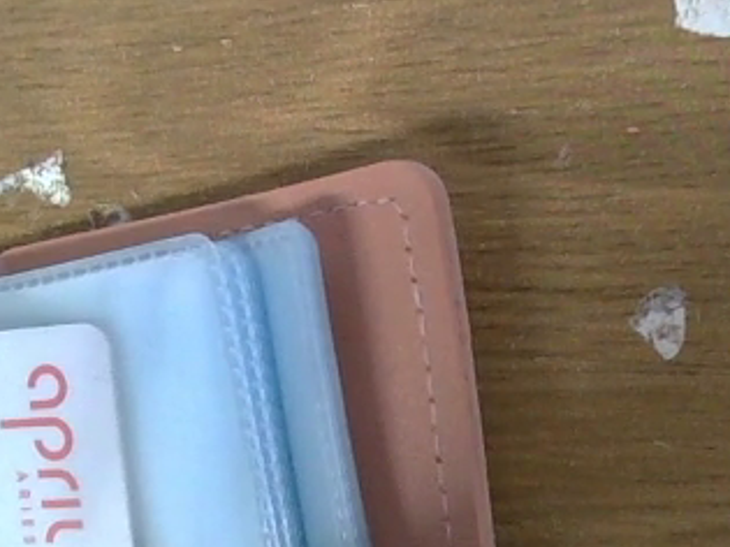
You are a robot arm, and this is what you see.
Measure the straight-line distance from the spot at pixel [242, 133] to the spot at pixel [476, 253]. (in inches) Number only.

1.2

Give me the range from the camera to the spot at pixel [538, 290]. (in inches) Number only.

3.8

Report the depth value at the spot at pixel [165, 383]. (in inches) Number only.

3.6

